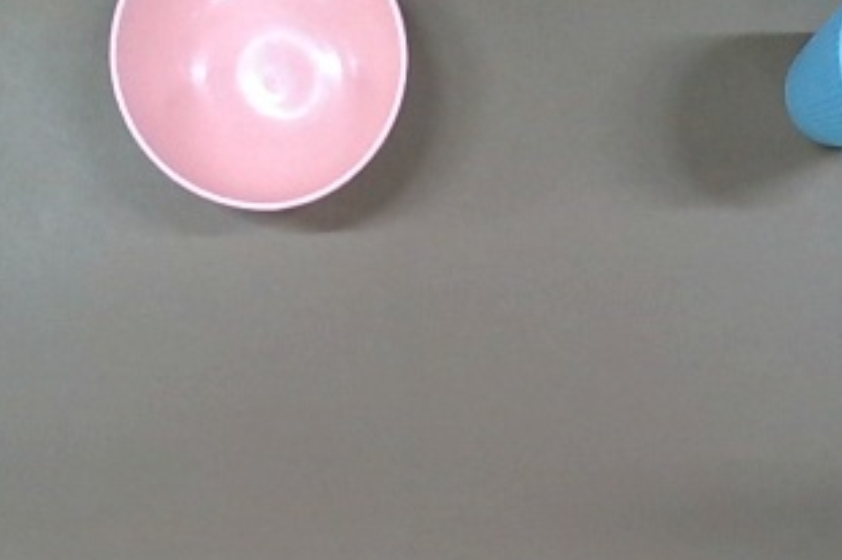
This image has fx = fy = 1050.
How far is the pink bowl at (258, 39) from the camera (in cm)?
48.4
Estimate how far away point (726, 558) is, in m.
0.564
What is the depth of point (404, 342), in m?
0.548
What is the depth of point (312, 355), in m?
0.549
